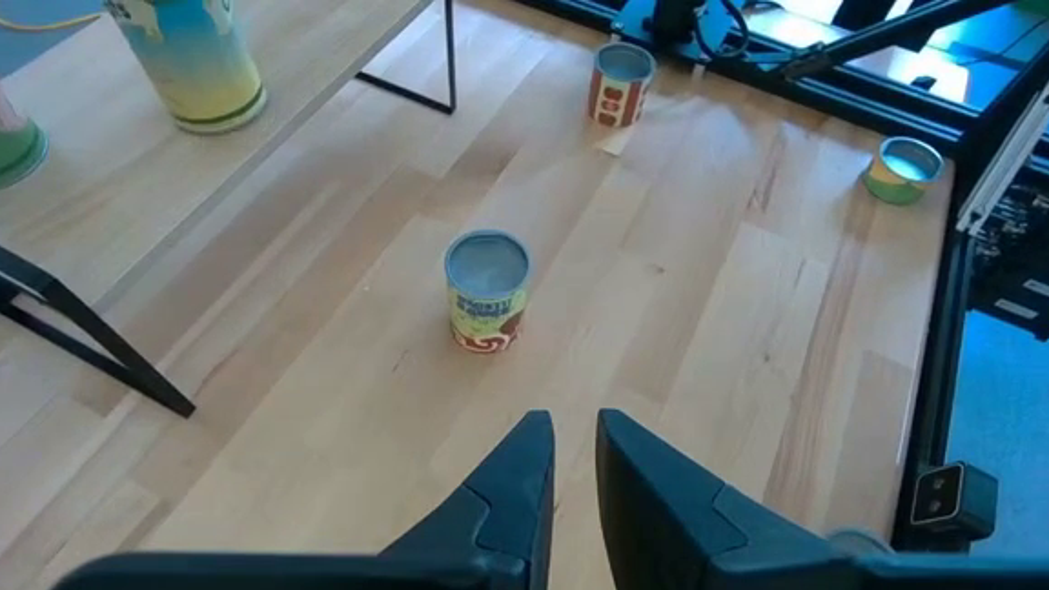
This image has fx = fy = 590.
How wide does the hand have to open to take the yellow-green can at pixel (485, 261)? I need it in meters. around 0.056 meters
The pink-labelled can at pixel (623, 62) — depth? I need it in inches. around 24.4 inches
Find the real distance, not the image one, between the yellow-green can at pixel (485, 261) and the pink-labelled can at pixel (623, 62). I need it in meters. around 0.321 meters
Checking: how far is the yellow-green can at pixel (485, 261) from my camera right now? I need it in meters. around 0.445 meters
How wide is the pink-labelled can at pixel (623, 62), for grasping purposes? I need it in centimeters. around 5.9 centimeters
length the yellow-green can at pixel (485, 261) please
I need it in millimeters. around 99 millimeters
